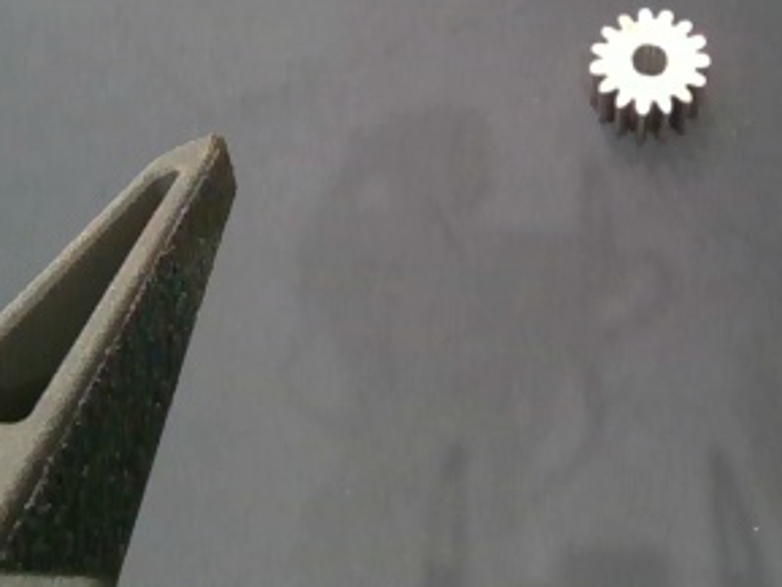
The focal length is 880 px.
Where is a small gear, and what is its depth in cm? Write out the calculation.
Position in the image: (648, 55)
Opposite edges: (638, 139), (656, 15)
Apparent size = √((656 − 638)² + (139 − 15)²) = 125 px
True size ≈ 5.5 cm
Depth = focal length × true size / apparent size = 880 × 5.5 / 125 = 38.7 cm
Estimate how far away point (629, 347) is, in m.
0.367
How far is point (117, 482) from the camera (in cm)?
8.5
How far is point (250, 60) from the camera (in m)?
0.422
